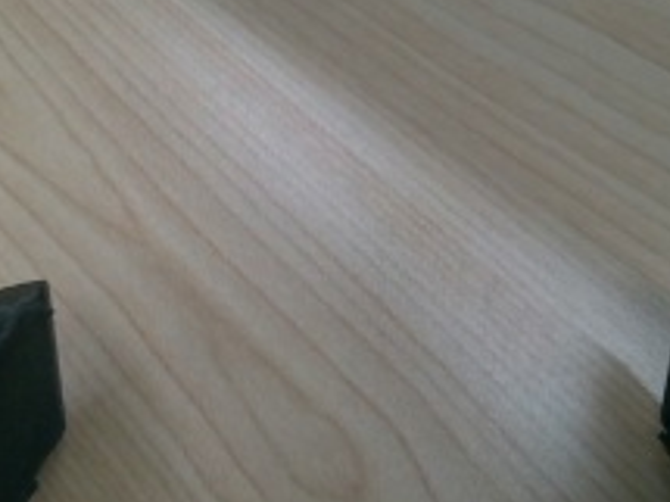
Can you tell if the point at (20, 48) is more than 5 cm away from the camera? Answer: Yes
From where this photo was taken, how far away is the point at (659, 91), in centimeters? Tell me briefly. Answer: About 13.0 cm from the camera.
Can you tell how far the point at (4, 101) is from the camera, in centimeters? Tell me briefly. Answer: Maybe 12.2 cm.
Does the gap between the lens and the point at (14, 126) exceed 6 cm? Answer: Yes
depth from camera for the point at (475, 297)
Report lengths in centimeters. Tell me briefly. Answer: The camera is 10.8 cm from the point at (475, 297).
Is the point at (387, 254) out past 8 cm from the camera? Answer: Yes
